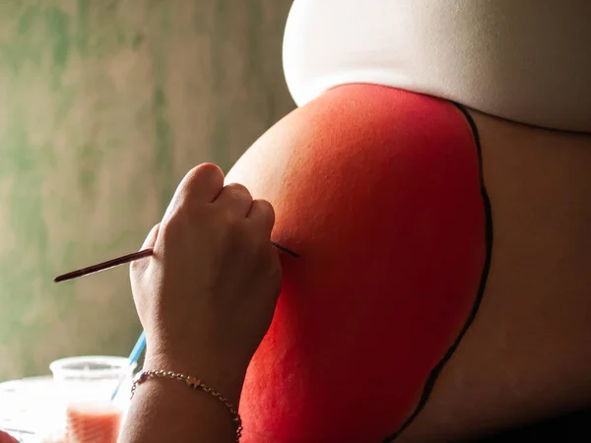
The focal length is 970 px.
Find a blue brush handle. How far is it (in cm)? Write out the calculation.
Pixel: (133, 358)
Opposite edges: (111, 401), (145, 333)
Size in the image = sqrt((145 - 111)**2 + (401 - 333)**2) = 76 px
Real size ~ 5.2 cm
Depth = focal length * real size / size in the image = 970 * 5.2 / 76 = 66.4 cm
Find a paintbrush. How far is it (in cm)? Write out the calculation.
Pixel: (124, 261)
Opposite edges: (53, 279), (297, 255)
Size in the image = sqrt((297 - 53)**2 + (279 - 255)**2) = 245 px
Real size ~ 13.7 cm
Depth = focal length * real size / size in the image = 970 * 13.7 / 245 = 54.2 cm
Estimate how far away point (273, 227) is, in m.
0.568
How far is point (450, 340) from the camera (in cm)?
56.2
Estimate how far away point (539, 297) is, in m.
0.571
